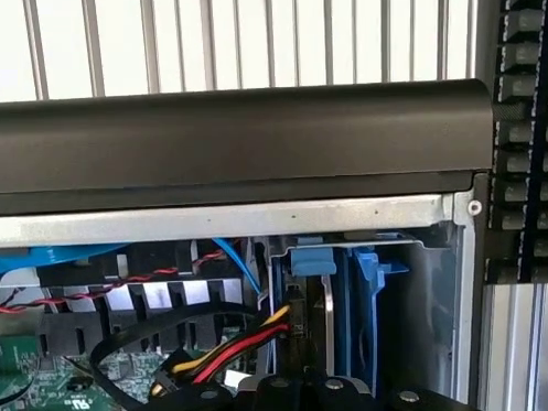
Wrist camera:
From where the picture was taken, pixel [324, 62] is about 0.316 m away.
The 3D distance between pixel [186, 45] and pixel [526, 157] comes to 0.241 m.
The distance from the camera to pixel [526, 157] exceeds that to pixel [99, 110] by 0.142 m.
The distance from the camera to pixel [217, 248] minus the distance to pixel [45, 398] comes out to -0.098 m.
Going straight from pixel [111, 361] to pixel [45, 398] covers 0.060 m.
